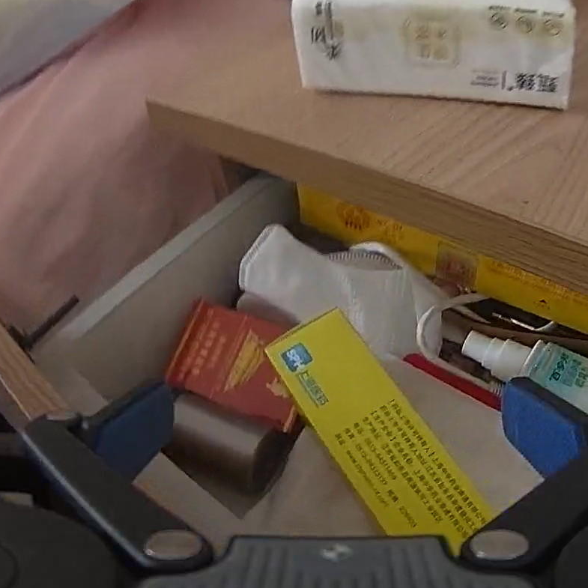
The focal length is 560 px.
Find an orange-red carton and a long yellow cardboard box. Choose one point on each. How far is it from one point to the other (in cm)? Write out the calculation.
Orange-red carton: at (230, 359), depth ≈ 31.6 cm
Long yellow cardboard box: at (380, 425), depth ≈ 22.3 cm
Gap across the image ≈ 8.1 cm
Depth gap = 31.6 − 22.3 = 9.3 cm
Total distance = √(gap across the image² + depth gap²) = √(8.1² + 9.3²) = 12.3 cm
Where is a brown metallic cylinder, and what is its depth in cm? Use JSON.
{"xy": [221, 452], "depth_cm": 27.4}
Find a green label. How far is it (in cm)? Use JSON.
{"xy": [562, 371], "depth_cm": 26.8}
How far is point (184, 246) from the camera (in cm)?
32.7
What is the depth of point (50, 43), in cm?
40.9
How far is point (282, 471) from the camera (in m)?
0.281
